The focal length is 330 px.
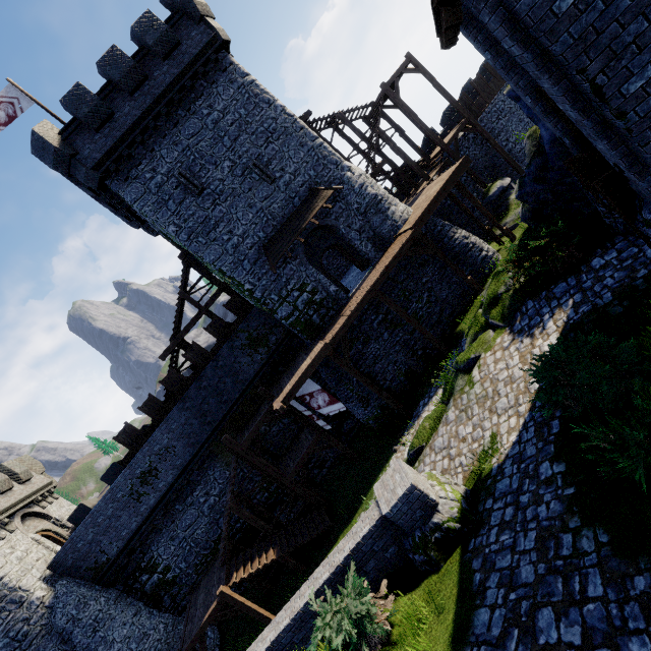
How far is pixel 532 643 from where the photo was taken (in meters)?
4.18

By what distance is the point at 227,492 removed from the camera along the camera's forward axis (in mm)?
18469

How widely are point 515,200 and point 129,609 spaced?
3382cm

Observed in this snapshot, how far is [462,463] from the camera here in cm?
986

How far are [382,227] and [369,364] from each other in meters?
8.23

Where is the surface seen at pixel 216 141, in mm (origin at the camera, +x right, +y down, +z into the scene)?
(-5994, -10065, 17844)

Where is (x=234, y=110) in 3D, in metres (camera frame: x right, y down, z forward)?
(-5.03, -11.90, 18.00)

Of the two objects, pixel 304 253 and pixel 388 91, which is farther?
pixel 388 91

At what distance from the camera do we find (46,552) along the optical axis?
18.1 m

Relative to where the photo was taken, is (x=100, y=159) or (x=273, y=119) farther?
(x=273, y=119)

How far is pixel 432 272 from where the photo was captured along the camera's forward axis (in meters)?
19.7

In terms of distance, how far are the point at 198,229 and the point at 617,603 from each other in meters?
19.3

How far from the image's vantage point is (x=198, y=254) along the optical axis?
17891 millimetres

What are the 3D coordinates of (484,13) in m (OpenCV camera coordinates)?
(2.54, -4.98, 5.20)

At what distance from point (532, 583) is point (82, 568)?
22.4 meters

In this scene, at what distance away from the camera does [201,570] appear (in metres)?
19.4

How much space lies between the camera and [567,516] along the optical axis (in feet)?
17.3

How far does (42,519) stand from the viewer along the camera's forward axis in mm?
20906

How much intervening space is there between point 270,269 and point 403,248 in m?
7.31

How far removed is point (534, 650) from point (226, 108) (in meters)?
22.7

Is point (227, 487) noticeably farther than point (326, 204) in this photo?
Yes

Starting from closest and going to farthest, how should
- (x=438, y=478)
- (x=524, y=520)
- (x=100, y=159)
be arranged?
(x=524, y=520)
(x=438, y=478)
(x=100, y=159)

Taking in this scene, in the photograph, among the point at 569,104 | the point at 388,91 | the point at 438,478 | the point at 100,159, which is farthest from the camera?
the point at 388,91
